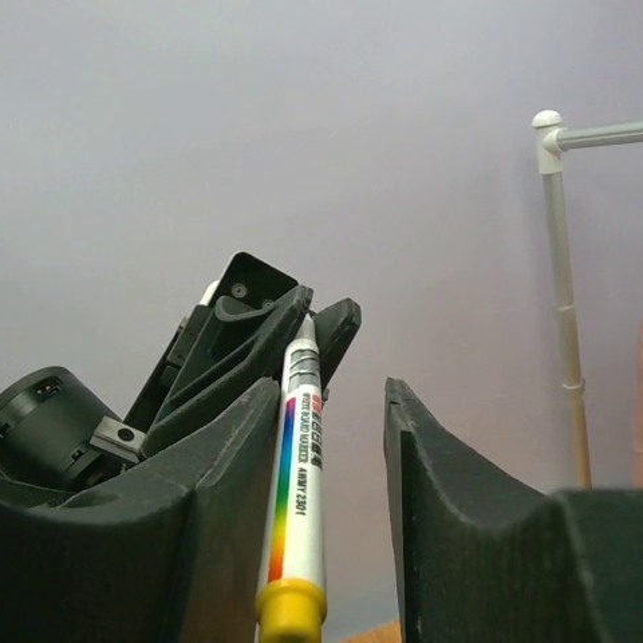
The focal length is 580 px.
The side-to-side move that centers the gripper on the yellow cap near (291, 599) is 0.3cm left.
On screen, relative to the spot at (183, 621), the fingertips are higher.
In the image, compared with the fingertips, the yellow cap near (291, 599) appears lower.
